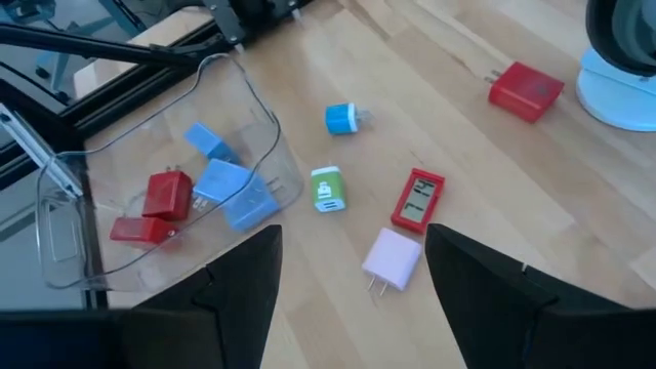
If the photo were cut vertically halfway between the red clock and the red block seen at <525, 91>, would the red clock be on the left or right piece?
left

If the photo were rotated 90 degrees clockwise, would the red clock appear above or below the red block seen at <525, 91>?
above

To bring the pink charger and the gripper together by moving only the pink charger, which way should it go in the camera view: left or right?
left

